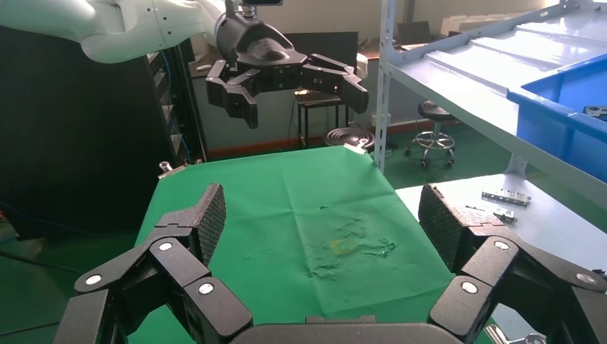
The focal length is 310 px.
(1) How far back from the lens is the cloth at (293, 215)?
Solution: roughly 2.3ft
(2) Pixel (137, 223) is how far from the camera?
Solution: roughly 6.3ft
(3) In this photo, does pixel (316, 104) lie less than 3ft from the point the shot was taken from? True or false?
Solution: false
